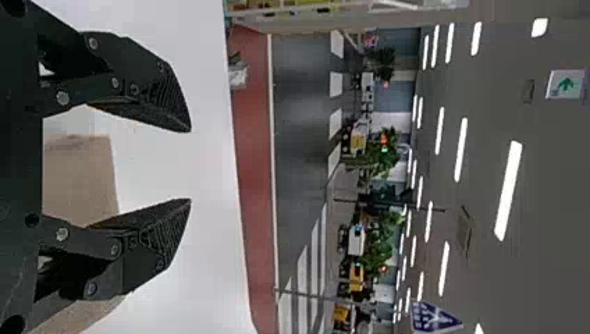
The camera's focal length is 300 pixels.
In this image, the depth of the surface at (x=242, y=73) is roughly 2.08 m.
The 3D distance between the surface at (x=256, y=216) and the surface at (x=429, y=255) comes to 6.07 m.
The camera is separated from the surface at (x=390, y=139) by 9.76 m.
A string stretched from the surface at (x=242, y=73) to the surface at (x=540, y=287) would measure 3.48 m.
In this photo, of the surface at (x=540, y=287) and the surface at (x=139, y=316), the more distant one is the surface at (x=540, y=287).
The distance between the lens and the surface at (x=145, y=199) is 0.40 m.
The estimated depth of the surface at (x=256, y=216) from the camera is 3.24 m.
